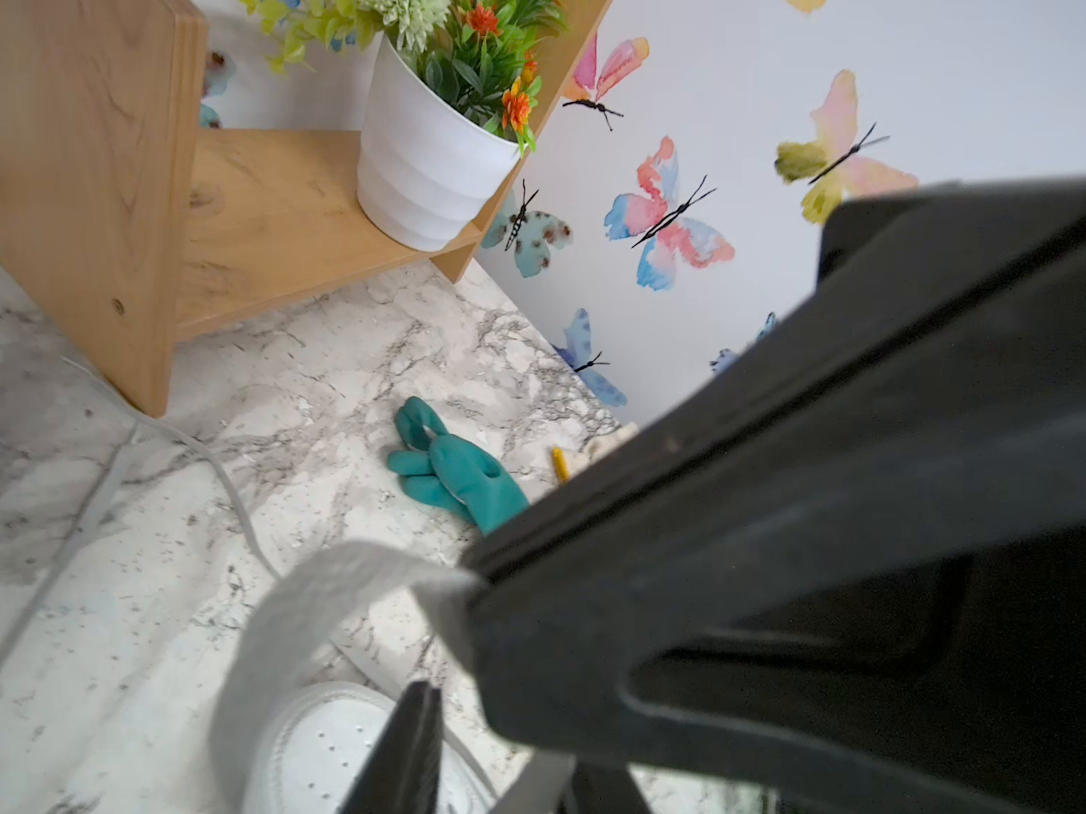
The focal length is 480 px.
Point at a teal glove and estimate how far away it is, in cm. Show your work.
Pixel: (454, 477)
Edge pixels: (426, 503), (474, 444)
Span in the image = √((474 − 426)² + (503 − 444)²) = 76 px
True span ≈ 5.7 cm
Distance from the camera = focal length × true span ÷ span in the image = 480 × 5.7 ÷ 76 = 36.0 cm
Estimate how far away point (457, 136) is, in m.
0.335
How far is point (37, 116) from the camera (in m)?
0.210
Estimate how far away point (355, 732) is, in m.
0.226
